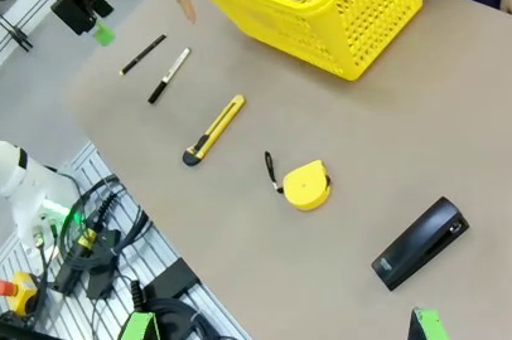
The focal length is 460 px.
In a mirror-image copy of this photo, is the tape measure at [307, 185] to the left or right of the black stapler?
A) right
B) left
A
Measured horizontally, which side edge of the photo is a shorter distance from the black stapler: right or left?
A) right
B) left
A
